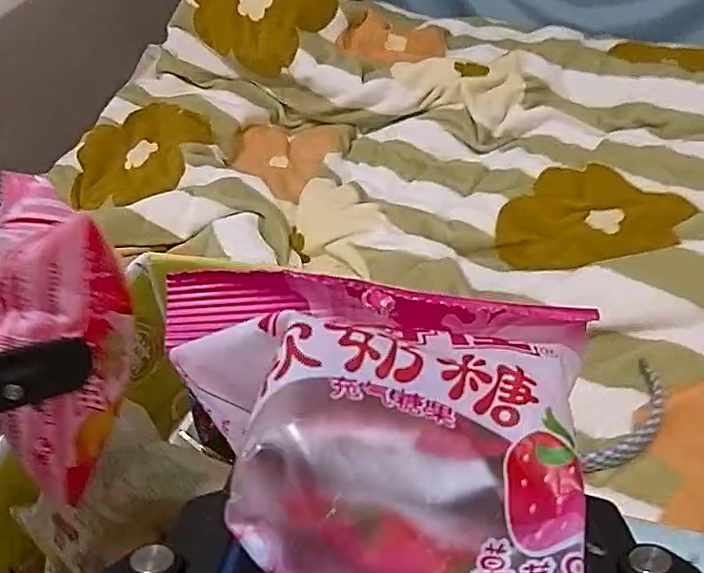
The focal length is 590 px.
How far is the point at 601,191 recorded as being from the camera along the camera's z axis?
0.728m

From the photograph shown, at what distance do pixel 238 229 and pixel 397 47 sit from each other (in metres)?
0.543

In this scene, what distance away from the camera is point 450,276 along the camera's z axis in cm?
67.2

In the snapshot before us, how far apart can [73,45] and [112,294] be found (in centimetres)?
122.1

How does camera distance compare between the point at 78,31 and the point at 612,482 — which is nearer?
the point at 612,482

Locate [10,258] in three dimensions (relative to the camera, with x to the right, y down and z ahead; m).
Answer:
(-0.114, -0.010, 0.171)

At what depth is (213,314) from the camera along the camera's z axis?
122mm

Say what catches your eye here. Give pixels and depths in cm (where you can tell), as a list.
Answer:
- striped flower blanket [680, 240]: 62.6 cm
- pink strawberry candy bag [413, 469]

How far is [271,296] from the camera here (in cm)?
11.8

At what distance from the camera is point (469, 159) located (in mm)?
849

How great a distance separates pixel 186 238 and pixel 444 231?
344 mm

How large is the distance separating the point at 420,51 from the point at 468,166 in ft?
1.071

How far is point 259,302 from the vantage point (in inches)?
4.67

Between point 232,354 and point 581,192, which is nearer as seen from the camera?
point 232,354

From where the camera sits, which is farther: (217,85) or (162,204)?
(217,85)

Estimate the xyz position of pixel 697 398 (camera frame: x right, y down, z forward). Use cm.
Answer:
(33.9, 11.0, 49.6)

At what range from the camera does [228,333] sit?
0.375 feet

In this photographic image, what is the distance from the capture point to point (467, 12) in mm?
1370
